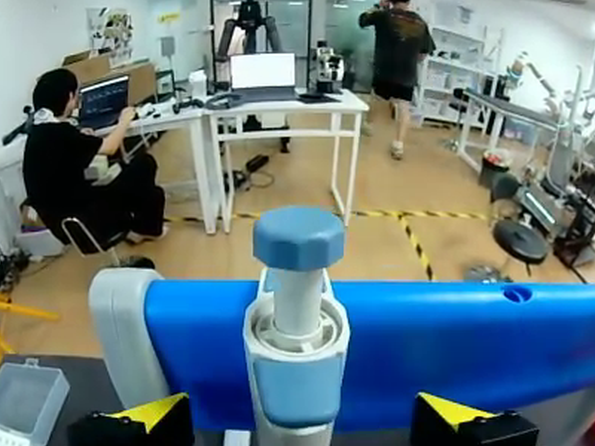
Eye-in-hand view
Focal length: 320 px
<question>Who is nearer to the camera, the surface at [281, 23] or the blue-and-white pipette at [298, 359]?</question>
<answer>blue-and-white pipette at [298, 359]</answer>
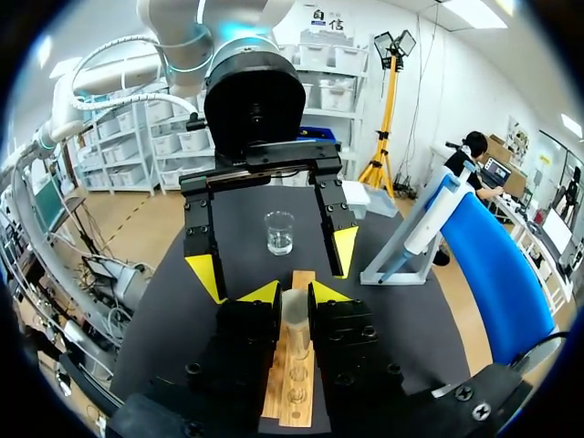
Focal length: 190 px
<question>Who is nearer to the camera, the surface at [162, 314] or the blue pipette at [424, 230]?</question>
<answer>blue pipette at [424, 230]</answer>
